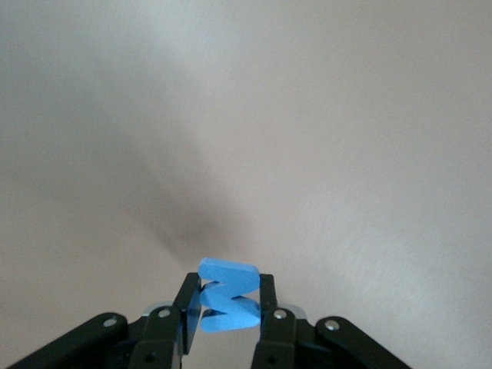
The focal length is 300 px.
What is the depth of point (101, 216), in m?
0.211
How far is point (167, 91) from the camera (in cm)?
20.7
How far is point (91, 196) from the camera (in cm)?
21.0
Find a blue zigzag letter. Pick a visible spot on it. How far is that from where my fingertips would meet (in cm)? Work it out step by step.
Where the fingertips would meet: at (229, 300), depth: about 16.4 cm
Blue zigzag letter: at (231, 311), depth: about 14.6 cm
Ahead = object depth - fingertip depth = 14.6 - 16.4 = -1.8 cm
Right of the fingertips: about 0.2 cm
Down from the fingertips: about -0.1 cm
Total distance = sqrt(ahead^2 + right^2 + down^2) = sqrt((-1.8)^2 + 0.2^2 + (-0.1)^2) = 1.8 cm
